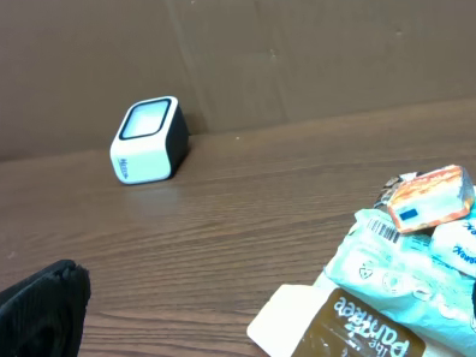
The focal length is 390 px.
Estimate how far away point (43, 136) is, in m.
0.806
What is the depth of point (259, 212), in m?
0.443
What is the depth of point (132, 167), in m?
0.565
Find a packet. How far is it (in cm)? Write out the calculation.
Position in the image: (384, 267)
Edges: (397, 321), (434, 259)
Span in the image = √((434 - 397)² + (321 - 259)²) = 72 px
Real span ≈ 4.6 cm
Depth = focal length × real span / span in the image = 390 × 4.6 / 72 = 24.9 cm
